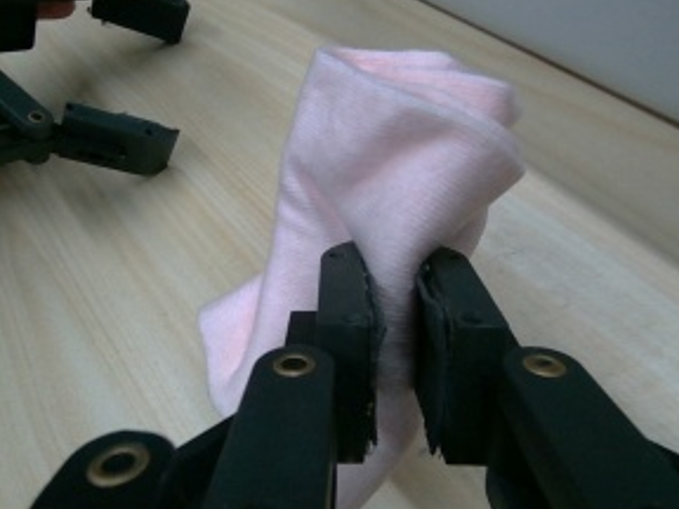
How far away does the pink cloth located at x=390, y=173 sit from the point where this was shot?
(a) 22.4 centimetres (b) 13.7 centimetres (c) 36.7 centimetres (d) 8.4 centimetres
(d) 8.4 centimetres

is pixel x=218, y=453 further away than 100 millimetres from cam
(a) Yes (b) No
(b) No

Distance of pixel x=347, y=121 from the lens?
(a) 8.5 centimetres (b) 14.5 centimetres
(a) 8.5 centimetres

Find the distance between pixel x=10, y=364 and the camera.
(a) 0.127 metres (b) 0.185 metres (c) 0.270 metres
(b) 0.185 metres

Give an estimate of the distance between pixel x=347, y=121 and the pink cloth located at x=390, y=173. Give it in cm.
1.1 centimetres

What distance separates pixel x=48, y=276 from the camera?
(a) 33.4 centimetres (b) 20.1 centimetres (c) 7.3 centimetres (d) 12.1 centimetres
(b) 20.1 centimetres

